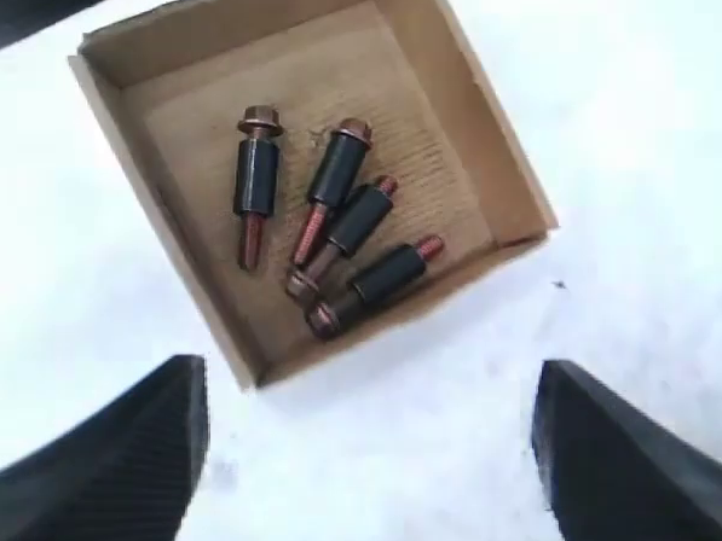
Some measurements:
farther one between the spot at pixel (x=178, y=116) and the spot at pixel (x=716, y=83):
spot at pixel (x=716, y=83)
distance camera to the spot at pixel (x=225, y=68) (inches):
11
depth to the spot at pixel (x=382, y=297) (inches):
11
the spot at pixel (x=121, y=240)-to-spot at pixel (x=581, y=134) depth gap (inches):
2
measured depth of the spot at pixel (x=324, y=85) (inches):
12
